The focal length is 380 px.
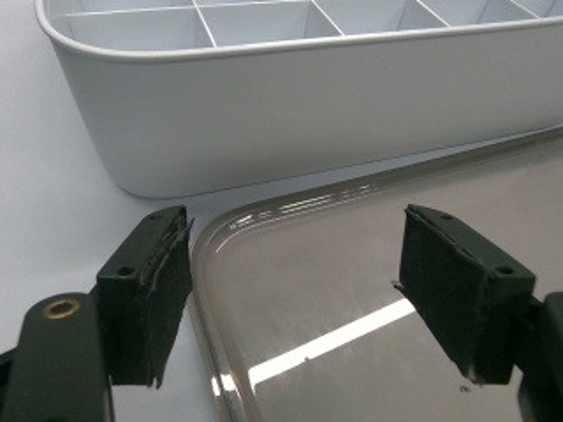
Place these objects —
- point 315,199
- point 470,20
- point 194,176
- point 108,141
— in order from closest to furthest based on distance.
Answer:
point 108,141, point 194,176, point 315,199, point 470,20

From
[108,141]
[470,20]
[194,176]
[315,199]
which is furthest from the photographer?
[470,20]

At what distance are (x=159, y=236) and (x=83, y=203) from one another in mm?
110

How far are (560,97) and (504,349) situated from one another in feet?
0.68

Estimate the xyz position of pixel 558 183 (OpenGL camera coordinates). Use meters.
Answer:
(0.152, 0.015, -0.219)

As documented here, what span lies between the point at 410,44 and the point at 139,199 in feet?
0.43

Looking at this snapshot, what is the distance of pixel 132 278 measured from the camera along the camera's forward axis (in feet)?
0.22

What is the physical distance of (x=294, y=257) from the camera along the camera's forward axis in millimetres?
167

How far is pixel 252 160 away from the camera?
0.17 m

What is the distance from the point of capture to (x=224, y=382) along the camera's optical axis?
131 mm

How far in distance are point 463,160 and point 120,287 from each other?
20.5 cm

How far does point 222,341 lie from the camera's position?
0.458 ft

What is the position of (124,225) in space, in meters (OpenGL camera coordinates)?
(-0.070, -0.007, -0.165)

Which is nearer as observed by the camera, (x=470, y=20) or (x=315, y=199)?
(x=315, y=199)

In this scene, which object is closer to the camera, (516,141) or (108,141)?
(108,141)

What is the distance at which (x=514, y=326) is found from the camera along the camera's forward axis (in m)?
0.07

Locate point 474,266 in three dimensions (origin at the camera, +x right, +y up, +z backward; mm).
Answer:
(37, -11, -75)

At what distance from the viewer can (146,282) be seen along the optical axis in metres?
0.07

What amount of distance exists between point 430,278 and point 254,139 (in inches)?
3.74

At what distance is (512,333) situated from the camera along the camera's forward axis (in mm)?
73

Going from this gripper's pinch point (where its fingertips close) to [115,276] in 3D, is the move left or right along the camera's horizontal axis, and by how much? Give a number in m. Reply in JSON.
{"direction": "left", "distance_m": 0.032}

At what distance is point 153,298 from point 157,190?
10.5cm

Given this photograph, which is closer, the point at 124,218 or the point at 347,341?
the point at 347,341

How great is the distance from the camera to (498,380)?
0.08 m

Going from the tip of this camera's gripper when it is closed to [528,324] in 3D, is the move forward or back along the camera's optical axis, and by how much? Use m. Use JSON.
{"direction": "back", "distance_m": 0.045}

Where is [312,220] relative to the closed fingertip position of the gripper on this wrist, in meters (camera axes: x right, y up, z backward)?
(0.012, 0.003, -0.066)

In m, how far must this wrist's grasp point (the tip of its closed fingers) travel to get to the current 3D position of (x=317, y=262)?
0.06
